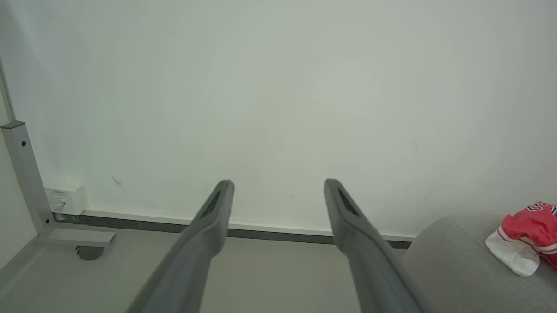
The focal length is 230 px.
When pixel 343,107 and pixel 489,154 are compared by distance to the camera, the closer is pixel 343,107.
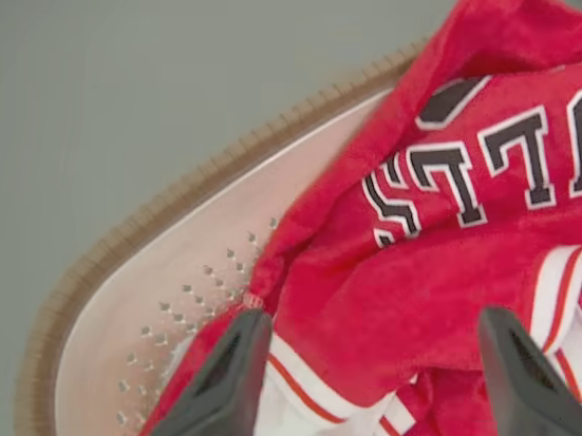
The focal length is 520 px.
When pixel 142,45 and pixel 558,298 are compared by distance to the camera, the closer is pixel 558,298.
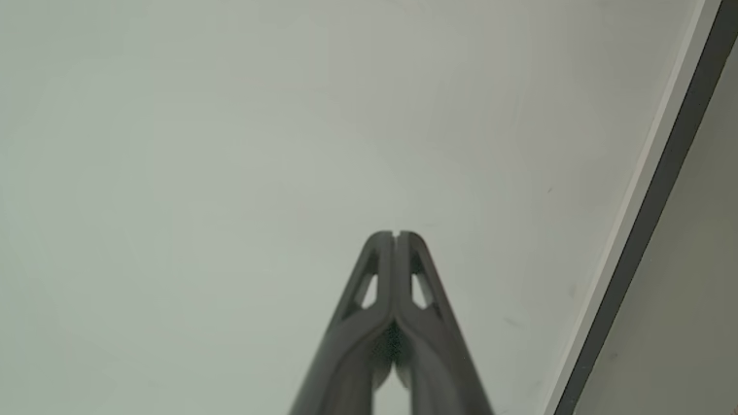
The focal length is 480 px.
When pixel 183,265 and pixel 642,45 are compared by distance to the camera, the closer is pixel 642,45.
